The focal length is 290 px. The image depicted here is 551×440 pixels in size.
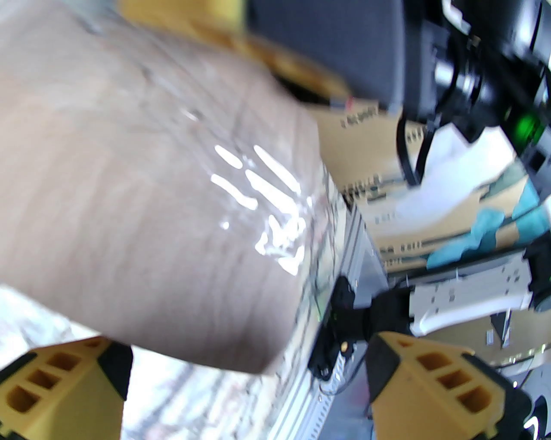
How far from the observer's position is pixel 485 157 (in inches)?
17.35

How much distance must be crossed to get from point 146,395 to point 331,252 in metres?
0.395

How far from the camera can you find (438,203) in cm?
55.8

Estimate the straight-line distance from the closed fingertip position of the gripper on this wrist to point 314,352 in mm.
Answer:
356

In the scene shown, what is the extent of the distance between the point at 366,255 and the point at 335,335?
0.904 ft

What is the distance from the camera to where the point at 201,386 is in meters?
0.242

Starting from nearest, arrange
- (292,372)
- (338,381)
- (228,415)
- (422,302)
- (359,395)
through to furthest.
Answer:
1. (228,415)
2. (422,302)
3. (292,372)
4. (338,381)
5. (359,395)

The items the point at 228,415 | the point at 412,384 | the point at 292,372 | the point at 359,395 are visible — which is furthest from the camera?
the point at 359,395

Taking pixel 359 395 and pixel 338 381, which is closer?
pixel 338 381

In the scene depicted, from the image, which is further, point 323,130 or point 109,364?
point 323,130

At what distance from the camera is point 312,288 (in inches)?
16.85

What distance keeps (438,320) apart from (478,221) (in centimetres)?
41.5

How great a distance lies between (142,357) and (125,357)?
150mm

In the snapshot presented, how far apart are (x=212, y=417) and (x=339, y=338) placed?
260 mm

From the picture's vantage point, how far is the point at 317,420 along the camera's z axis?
360mm

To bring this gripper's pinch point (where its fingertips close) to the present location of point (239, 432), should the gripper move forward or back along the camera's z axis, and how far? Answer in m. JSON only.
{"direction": "forward", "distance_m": 0.161}

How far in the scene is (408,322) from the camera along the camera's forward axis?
0.323m

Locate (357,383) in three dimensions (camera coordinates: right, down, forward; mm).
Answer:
(223, 360, 482)

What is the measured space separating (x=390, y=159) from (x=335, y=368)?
0.434 meters

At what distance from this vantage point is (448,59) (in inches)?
3.41

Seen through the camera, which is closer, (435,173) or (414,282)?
(435,173)

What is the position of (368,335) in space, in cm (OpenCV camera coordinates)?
(17.9, 18.8, 37.7)

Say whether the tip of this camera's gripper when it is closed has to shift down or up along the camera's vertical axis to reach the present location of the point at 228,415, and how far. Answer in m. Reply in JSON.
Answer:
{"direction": "down", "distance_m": 0.178}

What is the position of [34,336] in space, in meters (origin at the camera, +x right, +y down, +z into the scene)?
(-0.159, 0.092, 0.146)

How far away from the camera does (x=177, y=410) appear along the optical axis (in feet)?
0.701

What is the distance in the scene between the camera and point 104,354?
7.2 cm

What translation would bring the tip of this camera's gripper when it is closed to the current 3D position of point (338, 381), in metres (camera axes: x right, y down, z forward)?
(0.161, 0.258, 0.333)
